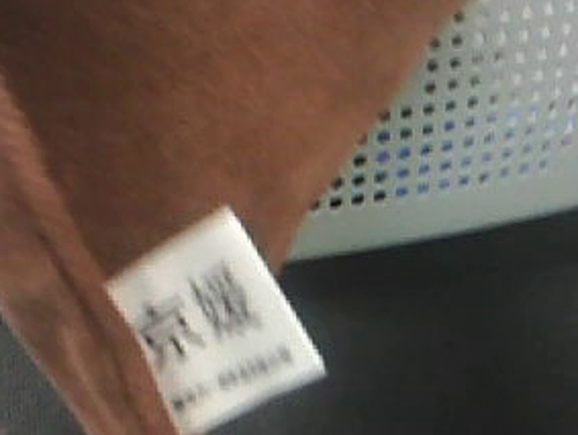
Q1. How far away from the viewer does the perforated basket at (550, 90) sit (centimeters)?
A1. 41.9 centimeters

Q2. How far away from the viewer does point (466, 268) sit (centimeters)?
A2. 44.2 centimeters

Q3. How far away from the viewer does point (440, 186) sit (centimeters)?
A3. 43.3 centimeters

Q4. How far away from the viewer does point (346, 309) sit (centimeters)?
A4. 42.1 centimeters

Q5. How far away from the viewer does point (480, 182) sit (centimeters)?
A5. 43.9 centimeters

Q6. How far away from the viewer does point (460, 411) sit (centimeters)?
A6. 37.3 centimeters

